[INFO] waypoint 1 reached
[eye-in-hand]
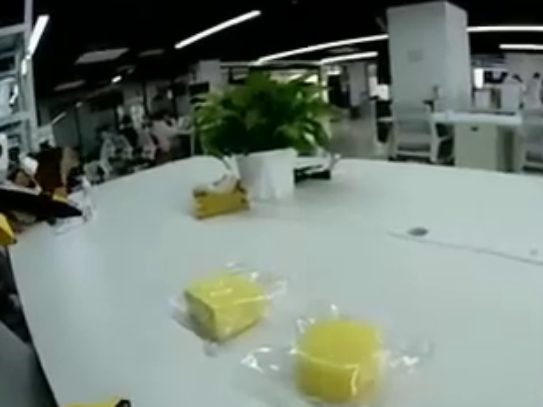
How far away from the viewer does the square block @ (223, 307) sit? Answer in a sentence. It's 39.7cm away.
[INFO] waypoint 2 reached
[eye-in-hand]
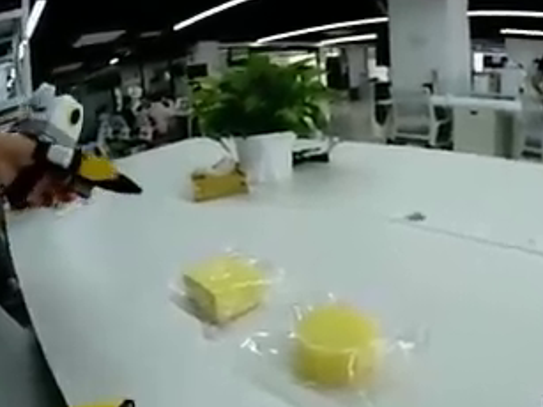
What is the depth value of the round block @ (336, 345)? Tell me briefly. Approximately 29.5cm.
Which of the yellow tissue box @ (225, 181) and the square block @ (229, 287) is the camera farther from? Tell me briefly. The yellow tissue box.
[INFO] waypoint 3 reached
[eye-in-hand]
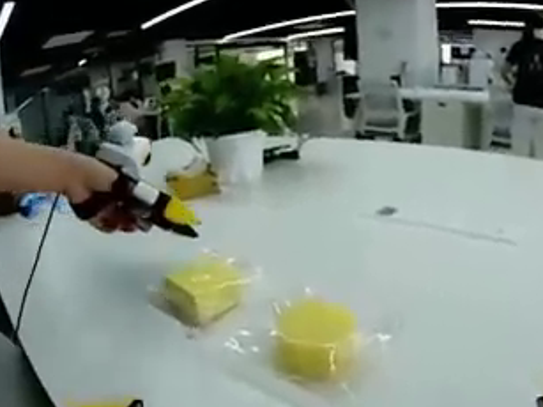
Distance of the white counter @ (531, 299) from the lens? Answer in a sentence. The depth is 34.9cm.
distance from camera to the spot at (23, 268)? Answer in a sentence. I'd estimate 67.0cm.
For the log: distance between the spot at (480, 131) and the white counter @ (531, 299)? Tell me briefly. About 317.5cm apart.
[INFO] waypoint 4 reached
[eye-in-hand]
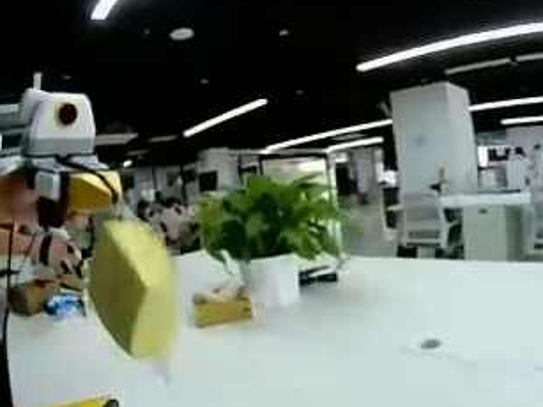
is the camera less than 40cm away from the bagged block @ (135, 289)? Yes.
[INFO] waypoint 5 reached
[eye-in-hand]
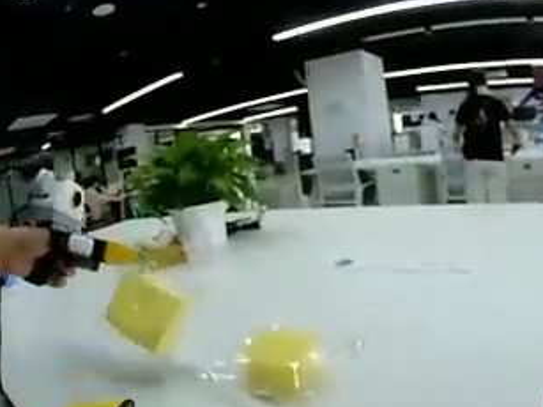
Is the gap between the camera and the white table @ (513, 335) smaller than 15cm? No.
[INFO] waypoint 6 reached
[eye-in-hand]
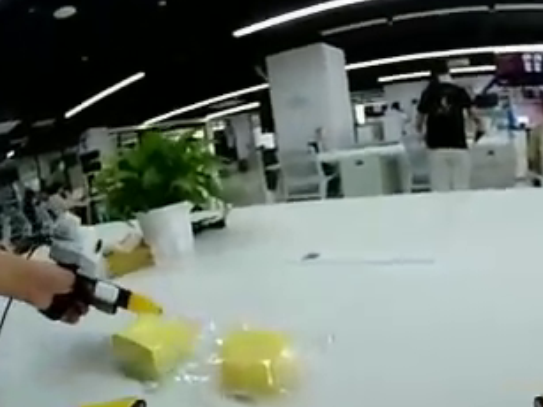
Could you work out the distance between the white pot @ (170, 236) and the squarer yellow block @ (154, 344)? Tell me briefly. Just about 57.3cm.
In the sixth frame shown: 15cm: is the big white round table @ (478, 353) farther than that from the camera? Yes.
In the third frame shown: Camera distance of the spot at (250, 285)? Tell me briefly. 49.2cm, roughly.
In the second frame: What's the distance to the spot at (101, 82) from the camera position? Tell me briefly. Estimated at 553.5cm.
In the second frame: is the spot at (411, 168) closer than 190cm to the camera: Yes.
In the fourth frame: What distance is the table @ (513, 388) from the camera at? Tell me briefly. Approximately 35.3cm.
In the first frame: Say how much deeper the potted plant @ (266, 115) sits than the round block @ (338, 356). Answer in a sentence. It's 59.0cm deeper.
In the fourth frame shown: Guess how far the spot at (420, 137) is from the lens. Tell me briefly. Somewhere near 536.9cm.
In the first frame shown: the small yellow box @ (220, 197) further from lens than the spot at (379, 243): Yes.
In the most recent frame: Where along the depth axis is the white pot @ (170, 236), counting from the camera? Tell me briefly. Estimated at 96.0cm.
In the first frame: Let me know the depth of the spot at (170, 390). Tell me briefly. Looks like 32.9cm.
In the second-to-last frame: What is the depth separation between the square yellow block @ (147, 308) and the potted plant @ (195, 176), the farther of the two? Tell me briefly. Close to 52.4cm.
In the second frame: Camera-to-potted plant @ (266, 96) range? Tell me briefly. About 86.9cm.
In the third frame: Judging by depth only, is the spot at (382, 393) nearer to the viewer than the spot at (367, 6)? Yes.
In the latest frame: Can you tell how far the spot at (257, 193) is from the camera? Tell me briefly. Depth: 570.2cm.
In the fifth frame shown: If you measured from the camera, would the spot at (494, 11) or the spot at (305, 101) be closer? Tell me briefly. The spot at (494, 11), I think.
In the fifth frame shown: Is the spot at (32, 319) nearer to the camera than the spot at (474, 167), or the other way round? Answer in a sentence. The nearer one is the spot at (32, 319).
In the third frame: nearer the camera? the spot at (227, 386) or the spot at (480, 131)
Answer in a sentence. Pretty sure it's the spot at (227, 386).
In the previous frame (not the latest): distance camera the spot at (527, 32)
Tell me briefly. 449.2cm or so.
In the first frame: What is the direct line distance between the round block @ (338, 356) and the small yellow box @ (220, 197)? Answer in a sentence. That's roughly 63.5cm.
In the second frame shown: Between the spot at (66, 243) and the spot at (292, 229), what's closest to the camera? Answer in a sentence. The spot at (292, 229) is closer.
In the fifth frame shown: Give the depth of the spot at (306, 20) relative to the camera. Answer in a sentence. It's about 415.5cm away.
